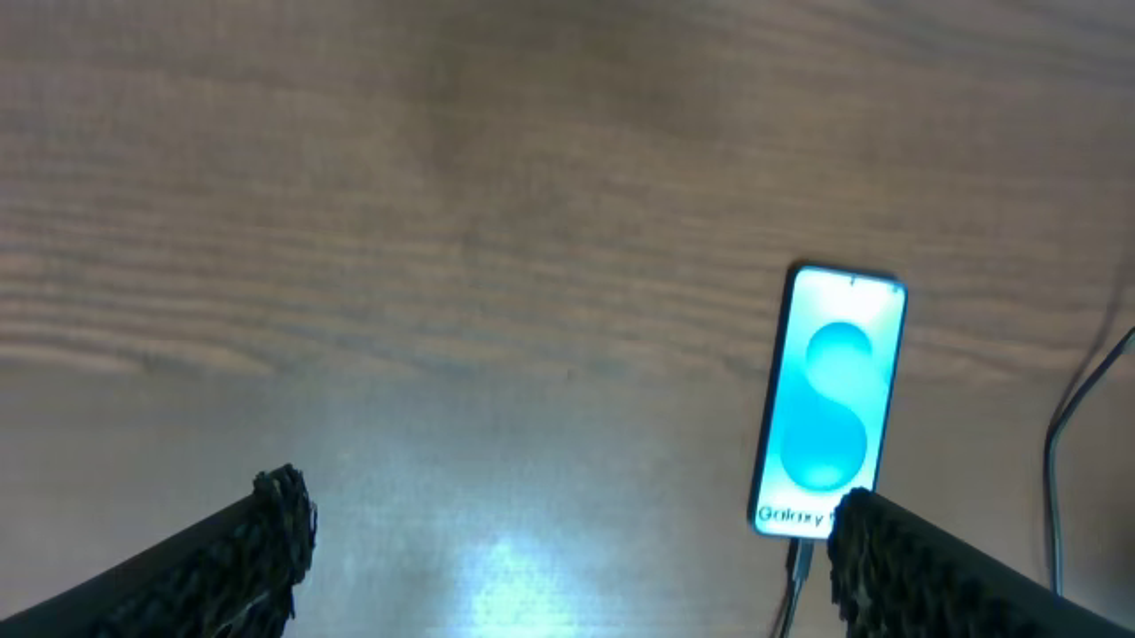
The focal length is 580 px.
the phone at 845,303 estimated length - 16cm.
